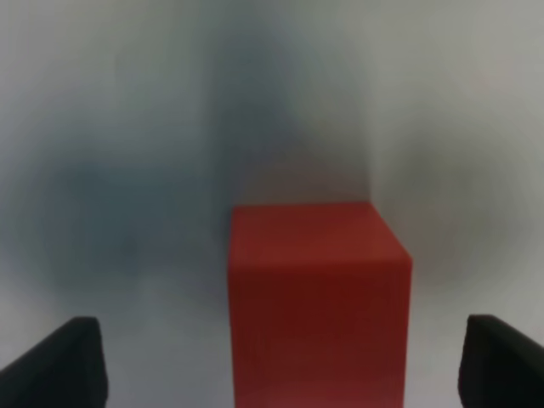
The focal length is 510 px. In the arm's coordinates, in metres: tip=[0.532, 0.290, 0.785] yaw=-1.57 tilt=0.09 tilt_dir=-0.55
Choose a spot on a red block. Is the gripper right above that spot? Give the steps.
Red block: pixel (320, 298)
Where the gripper would land: (290, 332)
Gap right in the picture ≈ 0.006 m
Gap up in the picture ≈ 0.011 m
Picture right, in the arm's axes = (cos(yaw), sin(yaw)) = (cos(-1.57), sin(-1.57)) = (0.001, -1.000)
Picture up, in the arm's axes = (-sin(yaw), cos(yaw)) = (1.000, 0.001)
Move = gap right × picture right + gap up × picture up = 0.006 × (0.001, -1.000) + 0.011 × (1.000, 0.001) = (0.011, -0.006) m
Goal = tip + move = (0.532, 0.290) + (0.011, -0.006) = (0.543, 0.284) m
Distance to move = √(0.011² + (-0.006)²) = 0.013 m
Lined up (within 0.02 m)? 0.013 < 0.02, so yes
